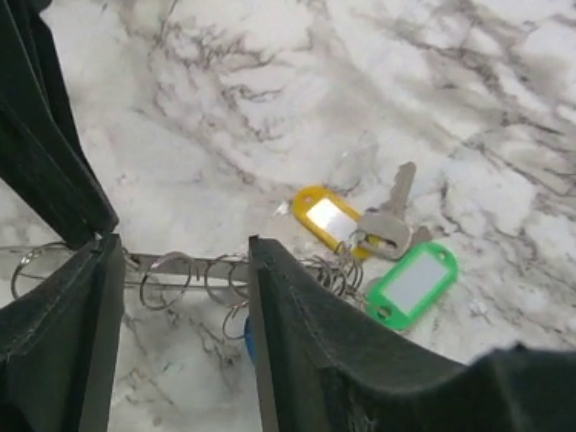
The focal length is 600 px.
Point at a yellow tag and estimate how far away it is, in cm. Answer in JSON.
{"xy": [321, 209], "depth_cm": 30.2}
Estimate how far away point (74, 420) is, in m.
0.097
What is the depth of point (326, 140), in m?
0.323
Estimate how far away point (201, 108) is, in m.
0.360
